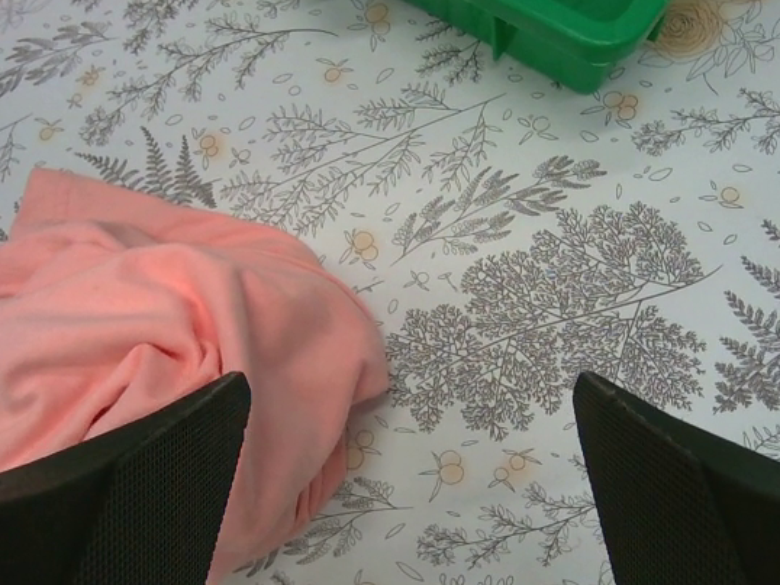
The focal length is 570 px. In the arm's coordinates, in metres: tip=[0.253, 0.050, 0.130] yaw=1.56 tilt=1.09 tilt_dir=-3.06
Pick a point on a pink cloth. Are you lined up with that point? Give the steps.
Pink cloth: pixel (122, 299)
Where the gripper would land, going straight down: (460, 406)
Gap right in the picture ~ -0.114 m
Gap up in the picture ~ 0.037 m
Picture right, in the arm's axes = (cos(yaw), sin(yaw)) = (cos(1.56), sin(1.56)) = (0.011, 1.000)
Picture up, in the arm's axes = (-sin(yaw), cos(yaw)) = (-1.000, 0.011)
Move = gap right * picture right + gap up * picture up = -0.114 * (0.011, 1.000) + 0.037 * (-1.000, 0.011) = (-0.038, -0.114) m
Goal = tip + move = (0.253, 0.050) + (-0.038, -0.114) = (0.215, -0.064) m
Length of the move = sqrt((-0.038)**2 + (-0.114)**2) = 0.120 m
Lined up (within 0.02 m)? 0.120 >= 0.02, so no
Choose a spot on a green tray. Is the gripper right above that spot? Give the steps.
Green tray: pixel (574, 25)
Where the gripper would land, going straight down: (460, 406)
Gap right in the picture ~ 0.055 m
Gap up in the picture ~ 0.145 m
Picture right, in the arm's axes = (cos(yaw), sin(yaw)) = (cos(1.56), sin(1.56)) = (0.011, 1.000)
Picture up, in the arm's axes = (-sin(yaw), cos(yaw)) = (-1.000, 0.011)
Move = gap right * picture right + gap up * picture up = 0.055 * (0.011, 1.000) + 0.145 * (-1.000, 0.011) = (-0.144, 0.057) m
Goal = tip + move = (0.253, 0.050) + (-0.144, 0.057) = (0.109, 0.107) m
Length of the move = sqrt((-0.144)**2 + 0.057**2) = 0.155 m
Lined up (within 0.02 m)? 0.155 >= 0.02, so no
